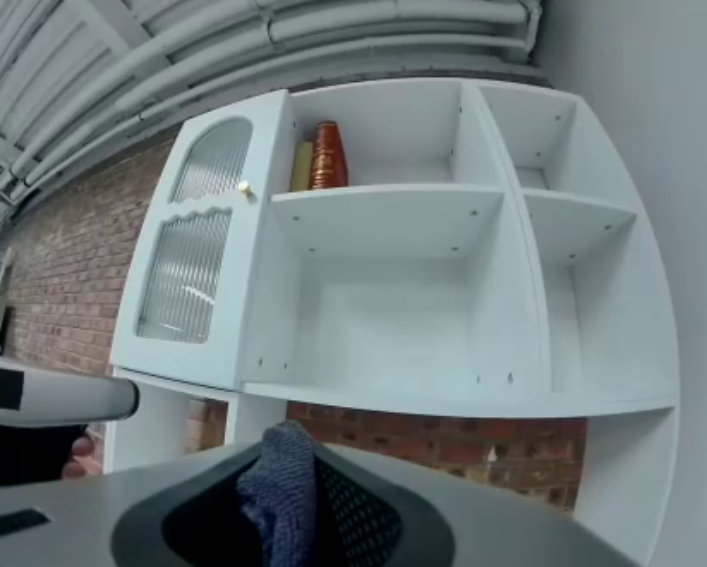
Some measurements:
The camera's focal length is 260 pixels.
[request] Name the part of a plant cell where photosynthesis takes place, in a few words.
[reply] The chloroplast
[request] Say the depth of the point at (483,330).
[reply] I'd say 18.9 inches.
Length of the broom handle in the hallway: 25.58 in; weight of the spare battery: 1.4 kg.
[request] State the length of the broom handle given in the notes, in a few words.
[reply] 25.58 in
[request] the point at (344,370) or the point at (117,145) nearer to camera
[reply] Looks like the point at (344,370).
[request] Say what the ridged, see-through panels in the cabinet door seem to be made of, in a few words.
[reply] Fluted glass or clear plastic
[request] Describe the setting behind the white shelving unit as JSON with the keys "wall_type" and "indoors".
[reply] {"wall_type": "brick", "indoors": true}
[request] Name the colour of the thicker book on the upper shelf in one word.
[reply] Red
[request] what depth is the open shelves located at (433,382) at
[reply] About 20.8 inches.
